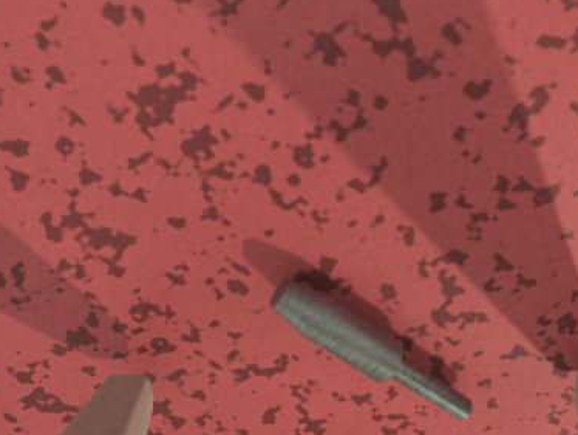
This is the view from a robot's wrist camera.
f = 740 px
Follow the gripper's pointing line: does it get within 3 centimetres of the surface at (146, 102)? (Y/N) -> N
